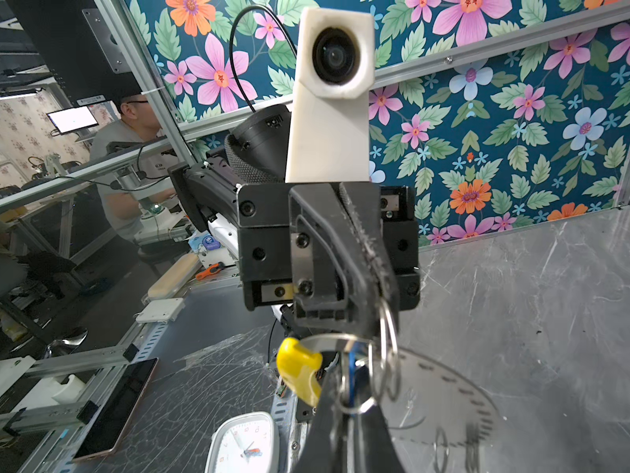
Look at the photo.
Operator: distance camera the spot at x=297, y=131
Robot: The depth is 0.138 meters.
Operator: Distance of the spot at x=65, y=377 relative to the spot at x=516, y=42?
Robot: About 1.168 meters apart.
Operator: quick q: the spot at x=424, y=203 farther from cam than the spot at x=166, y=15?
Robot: yes
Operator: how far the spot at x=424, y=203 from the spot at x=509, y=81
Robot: Best guess: 0.301 meters.
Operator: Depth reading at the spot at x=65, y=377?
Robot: Estimated at 0.692 meters.
